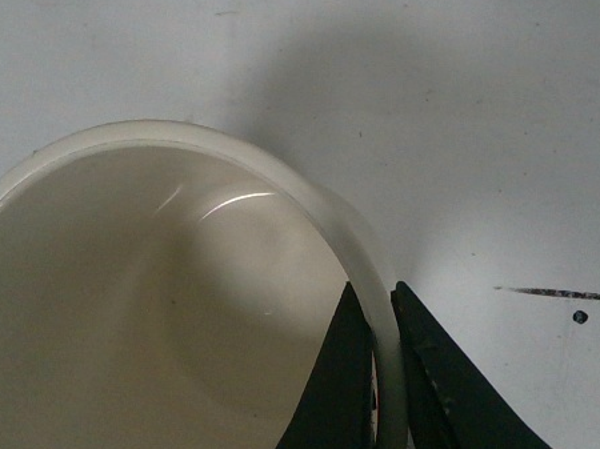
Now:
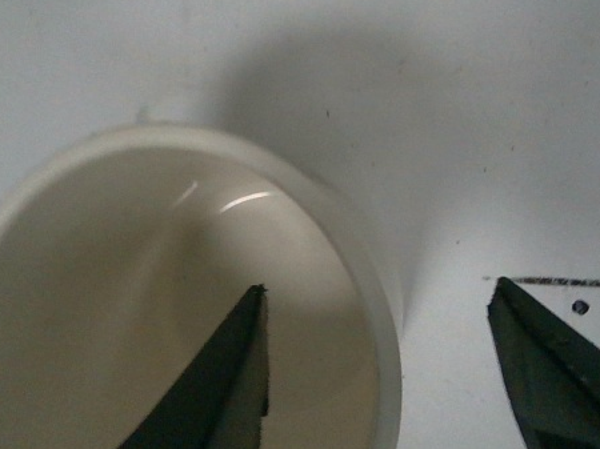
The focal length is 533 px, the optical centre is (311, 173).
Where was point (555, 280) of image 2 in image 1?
[558, 292]
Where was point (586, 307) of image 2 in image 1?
[585, 317]
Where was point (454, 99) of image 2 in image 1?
[473, 127]
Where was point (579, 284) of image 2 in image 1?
[579, 296]
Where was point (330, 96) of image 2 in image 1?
[362, 118]
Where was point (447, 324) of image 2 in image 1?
[460, 328]
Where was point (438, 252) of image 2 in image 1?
[454, 263]
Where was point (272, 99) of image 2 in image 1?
[309, 117]
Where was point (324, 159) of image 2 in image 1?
[355, 174]
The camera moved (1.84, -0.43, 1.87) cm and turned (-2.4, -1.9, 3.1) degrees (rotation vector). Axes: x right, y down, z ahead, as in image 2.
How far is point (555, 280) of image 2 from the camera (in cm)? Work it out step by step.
In image 1: (558, 292)
Lens distortion: small
Without the rotation = (558, 292) rotated by (2.4, 1.9, -3.1) degrees = (583, 256)
Shift in x = 583 - 555 = 28 px
Pixels from centre = 583 - 311 = 272 px
Depth = (focal length * move right - pixels from centre * move ahead) / shift = (533 * 1.84 - 272 * 1.87) / 28 = (980.72 - 508.64) / 28 = 472.08 / 28 = 16.9 cm
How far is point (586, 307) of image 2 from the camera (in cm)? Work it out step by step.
In image 1: (585, 317)
Lens distortion: small
Without the rotation = (585, 317) rotated by (2.4, 1.9, -3.1) degrees = (612, 280)
Shift in y = 280 - 307 = -27 px
Pixels from centre = 280 - 173 = 107 px
Depth = (focal length * move down - pixels from centre * move ahead) / shift = (533 * (-0.43) - 107 * 1.87) / (-27) = (-229.19 - 200.09) / (-27) = -429.28 / (-27) = 15.9 cm
